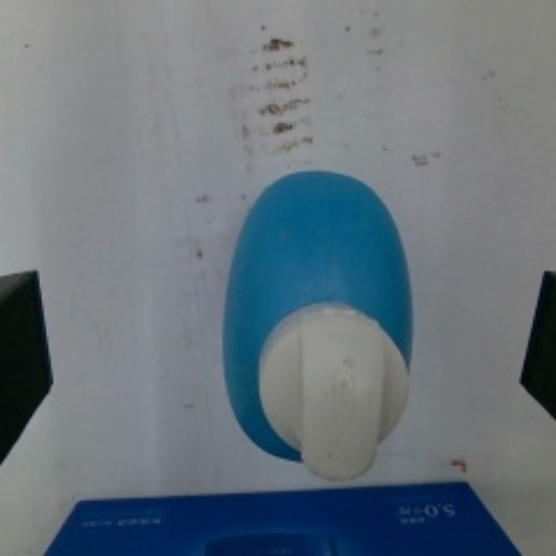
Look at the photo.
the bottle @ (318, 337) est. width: 4.9cm.
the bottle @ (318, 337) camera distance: 10.6cm.
